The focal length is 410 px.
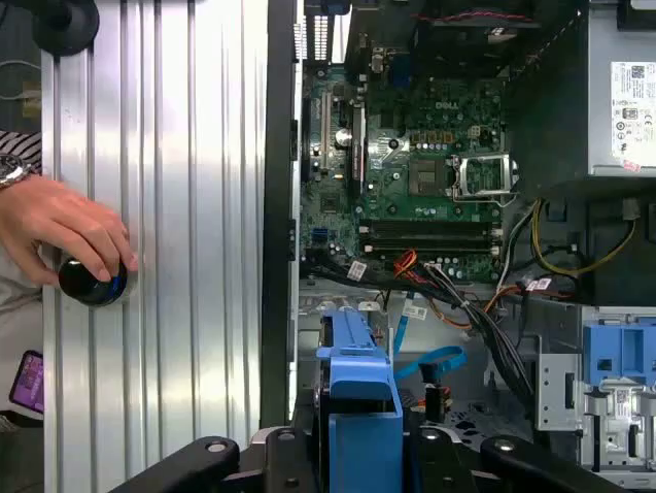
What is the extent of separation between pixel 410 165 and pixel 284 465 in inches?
16.18

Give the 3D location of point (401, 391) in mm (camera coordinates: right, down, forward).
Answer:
(82, 163, 457)

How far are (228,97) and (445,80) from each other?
0.254 m

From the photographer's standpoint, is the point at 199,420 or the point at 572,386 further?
the point at 199,420

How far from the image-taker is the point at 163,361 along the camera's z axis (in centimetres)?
47.4

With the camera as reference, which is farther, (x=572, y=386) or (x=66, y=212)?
(x=66, y=212)

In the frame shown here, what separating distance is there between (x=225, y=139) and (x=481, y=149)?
0.975 ft

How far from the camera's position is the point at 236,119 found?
48.2 centimetres

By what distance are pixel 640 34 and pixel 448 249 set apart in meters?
0.245

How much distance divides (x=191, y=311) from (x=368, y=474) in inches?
15.92

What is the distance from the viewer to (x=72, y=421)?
0.467 meters

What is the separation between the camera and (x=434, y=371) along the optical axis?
294 mm

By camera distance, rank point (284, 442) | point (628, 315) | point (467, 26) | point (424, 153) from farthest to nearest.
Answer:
point (424, 153)
point (467, 26)
point (628, 315)
point (284, 442)

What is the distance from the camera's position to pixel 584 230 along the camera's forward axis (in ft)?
1.570

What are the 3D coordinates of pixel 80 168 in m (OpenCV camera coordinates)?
(-0.291, -0.091, 0.475)

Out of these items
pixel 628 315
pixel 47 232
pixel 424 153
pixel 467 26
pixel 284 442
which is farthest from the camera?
pixel 424 153

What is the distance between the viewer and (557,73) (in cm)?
37.9

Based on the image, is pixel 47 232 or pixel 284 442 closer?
pixel 284 442

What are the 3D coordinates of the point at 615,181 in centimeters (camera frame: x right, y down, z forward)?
(24.4, -5.5, 34.5)

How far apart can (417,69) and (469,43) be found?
59 mm

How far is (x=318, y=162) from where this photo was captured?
0.459 meters

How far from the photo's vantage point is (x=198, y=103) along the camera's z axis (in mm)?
482

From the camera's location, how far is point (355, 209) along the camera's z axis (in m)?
0.463
